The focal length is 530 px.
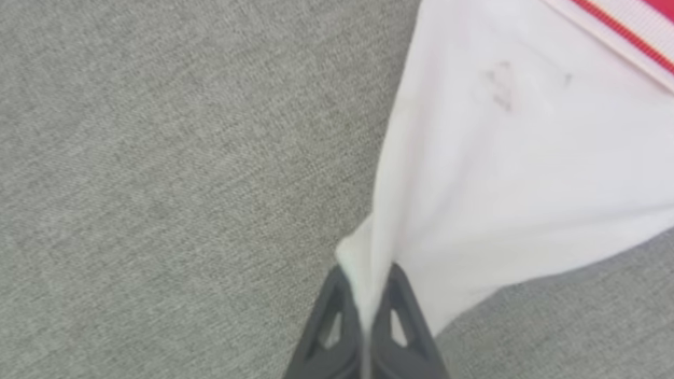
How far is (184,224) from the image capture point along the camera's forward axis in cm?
17.2

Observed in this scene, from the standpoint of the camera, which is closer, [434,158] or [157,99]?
[434,158]

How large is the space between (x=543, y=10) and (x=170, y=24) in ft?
0.392

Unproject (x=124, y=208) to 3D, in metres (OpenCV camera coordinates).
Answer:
(-0.068, 0.006, 0.175)

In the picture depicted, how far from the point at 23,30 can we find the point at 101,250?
8.3 centimetres

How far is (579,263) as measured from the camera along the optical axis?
13.7 cm

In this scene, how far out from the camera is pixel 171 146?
0.177 m

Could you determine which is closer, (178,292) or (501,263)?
(501,263)

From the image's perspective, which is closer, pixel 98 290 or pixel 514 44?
pixel 514 44

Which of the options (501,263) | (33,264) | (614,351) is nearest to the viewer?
(501,263)

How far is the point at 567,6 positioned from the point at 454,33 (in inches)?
1.25

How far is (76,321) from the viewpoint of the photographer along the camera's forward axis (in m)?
0.170

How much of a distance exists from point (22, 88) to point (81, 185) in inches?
1.61

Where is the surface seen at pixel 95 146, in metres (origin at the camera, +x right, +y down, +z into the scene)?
(-0.078, -0.014, 0.181)

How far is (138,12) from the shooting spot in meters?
0.189

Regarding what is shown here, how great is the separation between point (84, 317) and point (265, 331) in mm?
58

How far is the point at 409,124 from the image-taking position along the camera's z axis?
135 mm

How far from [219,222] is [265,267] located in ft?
0.068

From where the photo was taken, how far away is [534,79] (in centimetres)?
14.1

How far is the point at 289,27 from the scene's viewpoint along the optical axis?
181mm

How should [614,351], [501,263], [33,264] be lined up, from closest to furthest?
[501,263] → [614,351] → [33,264]

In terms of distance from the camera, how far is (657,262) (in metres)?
0.155

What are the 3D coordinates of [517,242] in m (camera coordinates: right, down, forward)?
(0.047, 0.014, 0.132)
